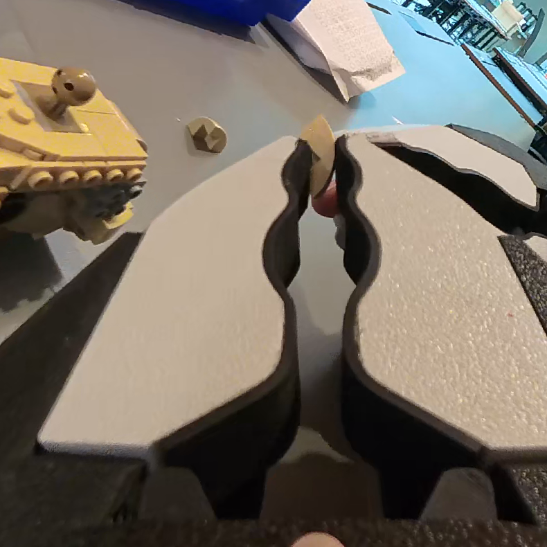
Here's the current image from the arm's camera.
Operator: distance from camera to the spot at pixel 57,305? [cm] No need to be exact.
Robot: 9 cm
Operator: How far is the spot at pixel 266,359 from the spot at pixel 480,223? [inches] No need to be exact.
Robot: 2 in
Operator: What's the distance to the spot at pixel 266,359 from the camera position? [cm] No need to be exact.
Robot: 8 cm
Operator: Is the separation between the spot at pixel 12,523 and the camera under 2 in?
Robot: No
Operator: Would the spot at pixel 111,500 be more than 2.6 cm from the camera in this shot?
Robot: Yes
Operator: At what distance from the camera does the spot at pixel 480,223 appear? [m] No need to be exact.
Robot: 0.09 m
